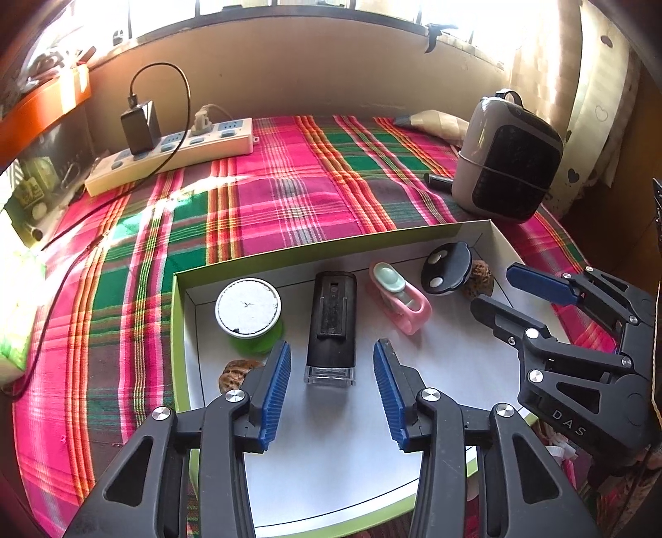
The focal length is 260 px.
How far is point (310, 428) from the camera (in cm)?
12.0
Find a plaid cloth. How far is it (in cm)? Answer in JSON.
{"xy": [290, 182], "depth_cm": 23.7}
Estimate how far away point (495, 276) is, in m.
0.19
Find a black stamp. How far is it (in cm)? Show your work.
Location: (333, 319)
Opposite edges: (309, 326), (355, 330)
Apparent size = sqrt((355 - 309)^2 + (330 - 326)^2) = 46 px
True size ≈ 2.5 cm
Depth = focal length * true size / apparent size = 260 * 2.5 / 46 = 14.1 cm
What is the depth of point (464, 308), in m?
0.17
